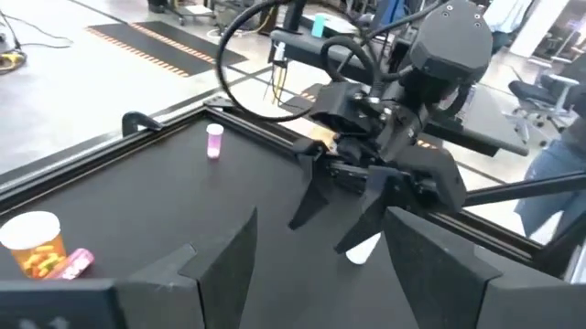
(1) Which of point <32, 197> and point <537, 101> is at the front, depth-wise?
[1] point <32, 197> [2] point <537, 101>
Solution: [1] point <32, 197>
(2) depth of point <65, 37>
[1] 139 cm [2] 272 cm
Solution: [2] 272 cm
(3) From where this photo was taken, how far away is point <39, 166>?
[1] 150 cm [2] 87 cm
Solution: [1] 150 cm
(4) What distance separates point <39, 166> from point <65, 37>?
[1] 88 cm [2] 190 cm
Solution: [2] 190 cm
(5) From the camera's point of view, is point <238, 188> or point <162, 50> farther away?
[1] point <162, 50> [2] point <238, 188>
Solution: [1] point <162, 50>
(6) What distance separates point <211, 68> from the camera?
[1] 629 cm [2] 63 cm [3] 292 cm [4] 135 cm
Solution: [3] 292 cm
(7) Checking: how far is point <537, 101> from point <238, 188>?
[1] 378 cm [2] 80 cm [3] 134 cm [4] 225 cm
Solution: [1] 378 cm
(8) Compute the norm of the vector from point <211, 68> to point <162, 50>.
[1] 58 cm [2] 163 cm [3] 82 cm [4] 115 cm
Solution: [1] 58 cm
